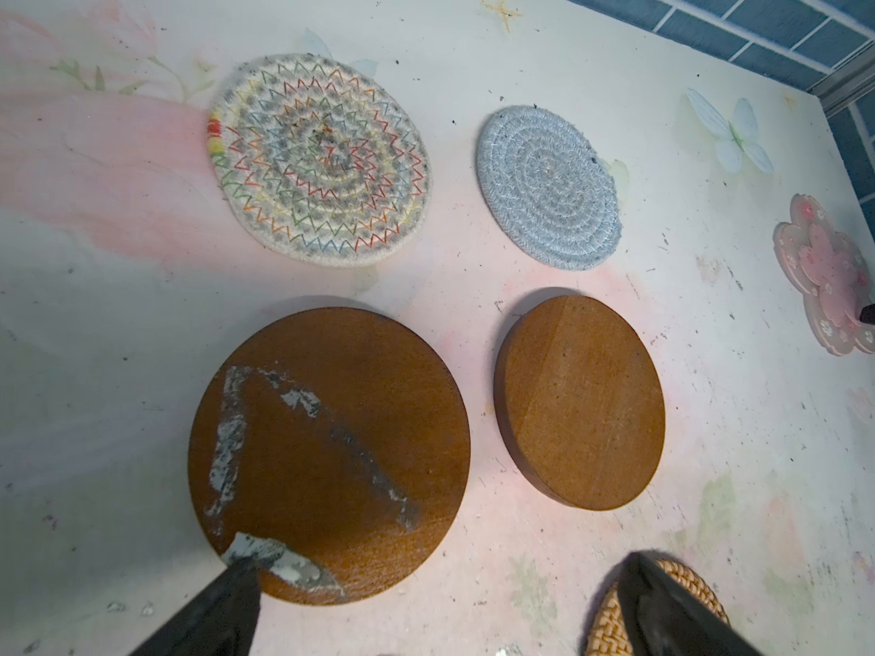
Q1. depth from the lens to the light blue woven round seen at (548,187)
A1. 23.3 centimeters

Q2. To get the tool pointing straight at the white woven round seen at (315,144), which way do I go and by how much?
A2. left 5.8 centimeters / up 9.3 centimeters

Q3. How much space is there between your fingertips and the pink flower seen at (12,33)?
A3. 23.9 centimeters

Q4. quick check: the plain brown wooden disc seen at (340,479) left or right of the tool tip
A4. left

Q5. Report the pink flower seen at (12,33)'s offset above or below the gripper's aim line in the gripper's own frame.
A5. up 12.8 centimeters

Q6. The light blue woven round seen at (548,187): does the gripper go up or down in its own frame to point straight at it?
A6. up

